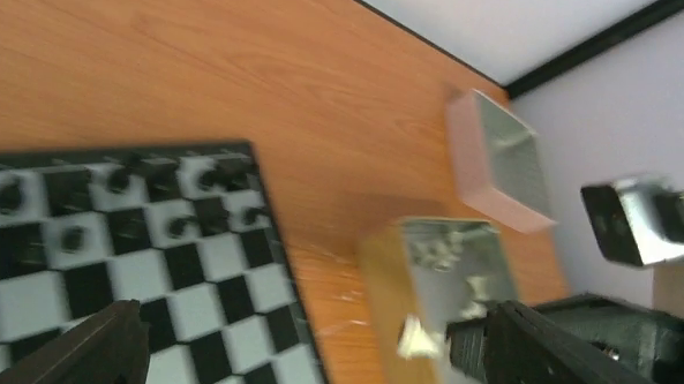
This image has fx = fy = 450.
How much more must the gripper move forward for its fingers to be level with the board at [237, 371], in mm?
145
Work out how much the end effector should move sideways and vertically to point at the board at [237, 371]. Give it in mm. Positive means left and down.
[+53, +181]
